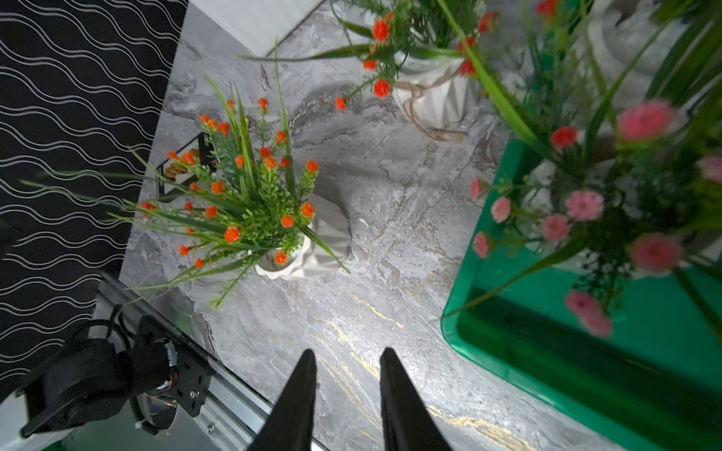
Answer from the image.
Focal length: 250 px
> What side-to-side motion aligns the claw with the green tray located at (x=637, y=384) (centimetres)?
Right 21.1 centimetres.
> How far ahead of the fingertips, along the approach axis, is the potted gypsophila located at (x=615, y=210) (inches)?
1.4 inches.
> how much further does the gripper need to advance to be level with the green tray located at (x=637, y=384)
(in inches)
2.2 inches.
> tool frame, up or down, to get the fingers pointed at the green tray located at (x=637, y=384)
Down.
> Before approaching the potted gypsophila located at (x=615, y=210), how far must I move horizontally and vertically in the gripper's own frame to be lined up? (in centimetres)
Right 11.0 centimetres, up 4.5 centimetres.
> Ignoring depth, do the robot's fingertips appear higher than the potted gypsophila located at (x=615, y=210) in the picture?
No.
